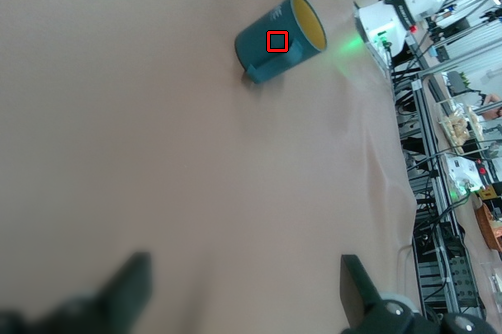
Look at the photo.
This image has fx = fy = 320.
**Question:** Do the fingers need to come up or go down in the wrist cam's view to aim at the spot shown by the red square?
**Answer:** Up.

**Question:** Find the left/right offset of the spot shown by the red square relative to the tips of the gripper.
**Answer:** 0.022 metres to the right.

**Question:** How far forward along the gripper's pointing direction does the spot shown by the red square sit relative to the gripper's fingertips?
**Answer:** 0.231 metres.

